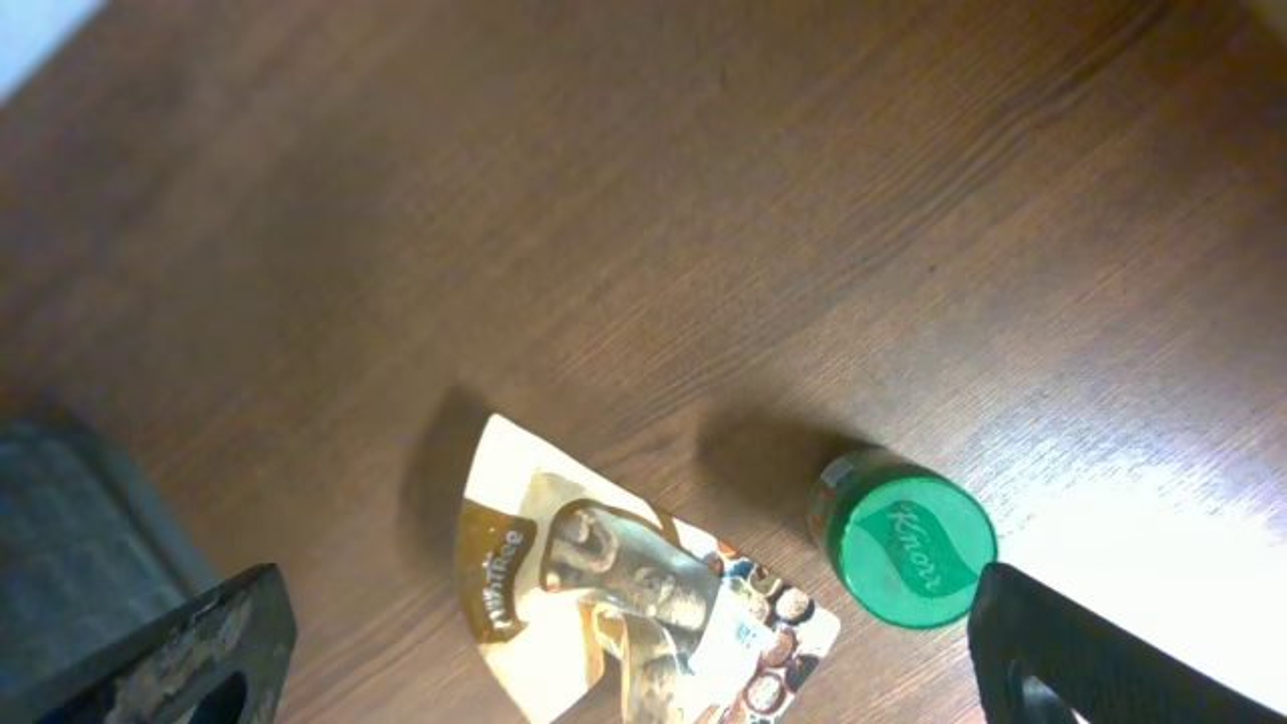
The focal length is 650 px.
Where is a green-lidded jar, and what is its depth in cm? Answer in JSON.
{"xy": [899, 525], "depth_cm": 27.3}
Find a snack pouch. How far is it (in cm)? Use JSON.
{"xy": [592, 576], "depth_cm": 32.9}
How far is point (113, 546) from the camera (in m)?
0.336
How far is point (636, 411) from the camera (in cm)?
36.5
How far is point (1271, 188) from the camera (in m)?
0.333
